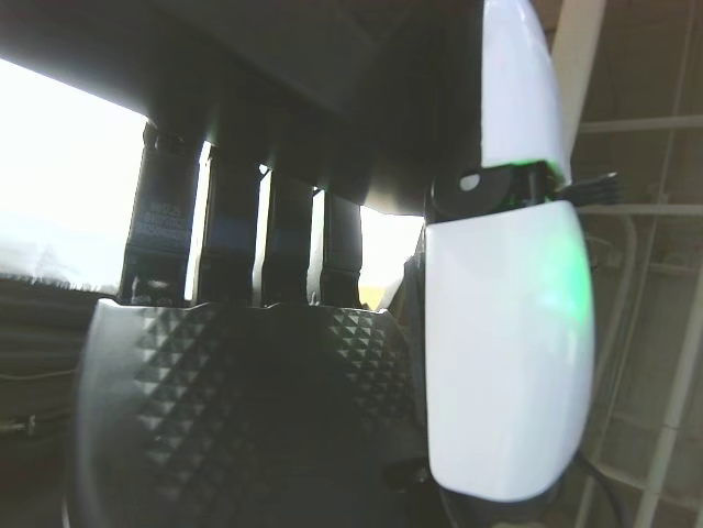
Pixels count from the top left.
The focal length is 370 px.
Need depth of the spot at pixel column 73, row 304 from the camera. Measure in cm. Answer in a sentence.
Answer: The spot at pixel column 73, row 304 is at a depth of 35 cm.
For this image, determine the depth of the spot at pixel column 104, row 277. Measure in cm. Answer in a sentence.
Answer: The spot at pixel column 104, row 277 sits 35 cm from the camera.
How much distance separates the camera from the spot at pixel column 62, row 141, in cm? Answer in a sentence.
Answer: The estimated depth of the spot at pixel column 62, row 141 from the camera is 29 cm.
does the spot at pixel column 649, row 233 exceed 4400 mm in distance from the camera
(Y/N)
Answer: N
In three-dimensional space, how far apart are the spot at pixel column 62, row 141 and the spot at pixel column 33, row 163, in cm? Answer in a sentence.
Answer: Measured point to point, the spot at pixel column 62, row 141 and the spot at pixel column 33, row 163 are 3 cm apart.
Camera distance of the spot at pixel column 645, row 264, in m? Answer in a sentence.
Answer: Seen from the camera, the spot at pixel column 645, row 264 lies at a depth of 2.20 m.
